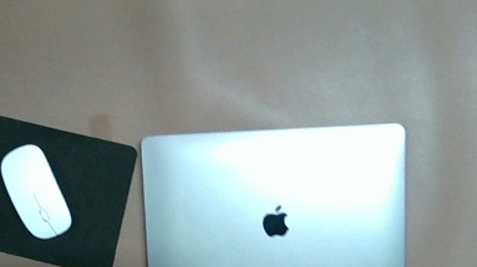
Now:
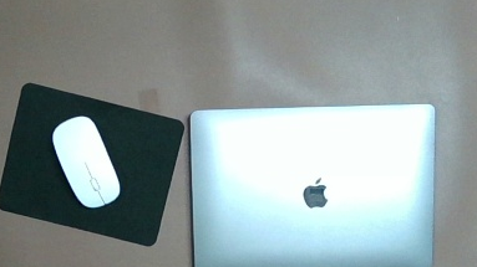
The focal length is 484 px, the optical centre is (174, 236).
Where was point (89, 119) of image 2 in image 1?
[37, 148]
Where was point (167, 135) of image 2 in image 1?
[119, 162]
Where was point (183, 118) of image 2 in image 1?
[135, 144]
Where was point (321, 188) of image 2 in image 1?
[282, 215]
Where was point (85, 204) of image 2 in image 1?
[36, 235]
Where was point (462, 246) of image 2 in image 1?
out of view
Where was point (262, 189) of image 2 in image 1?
[219, 217]
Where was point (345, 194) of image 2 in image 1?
[309, 221]
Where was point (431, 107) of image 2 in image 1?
[401, 127]
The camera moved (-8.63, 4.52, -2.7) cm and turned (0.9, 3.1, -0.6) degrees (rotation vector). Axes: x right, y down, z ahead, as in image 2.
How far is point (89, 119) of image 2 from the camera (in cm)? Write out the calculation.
Same point in image 1: (37, 148)
Lens distortion: small
With the camera's turn undone = (37, 148) rotated by (-0.9, -3.1, 0.6) degrees = (10, 153)
Disparity in x = 10 - 89 = -79 px
Pixels from centre = 10 - 174 = -164 px
Depth = (focal length · move right - pixels from centre · move ahead) / disparity = (484 · (-8.63) - (-164) · (-2.7)) / (-79) = (-4176.92 - 442.8) / (-79) = -4619.72 / (-79) = 58.5 cm
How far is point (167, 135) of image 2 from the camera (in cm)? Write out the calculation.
Same point in image 1: (119, 162)
Lens distortion: small
With the camera's turn undone = (119, 162) rotated by (-0.9, -3.1, 0.6) degrees = (93, 169)
Disparity in x = 93 - 167 = -74 px
Pixels from centre = 93 - 174 = -81 px
Depth = (focal length · move right - pixels from centre · move ahead) / disparity = (484 · (-8.63) - (-81) · (-2.7)) / (-74) = (-4176.92 - 218.7) / (-74) = -4395.62 / (-74) = 59.4 cm
